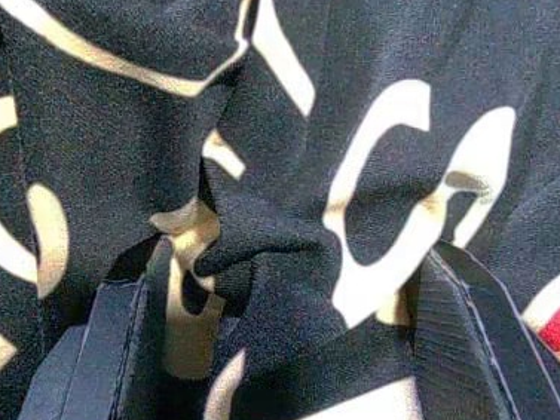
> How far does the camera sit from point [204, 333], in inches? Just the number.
3.8
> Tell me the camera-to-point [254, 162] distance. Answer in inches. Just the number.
3.7
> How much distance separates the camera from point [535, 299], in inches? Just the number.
4.1
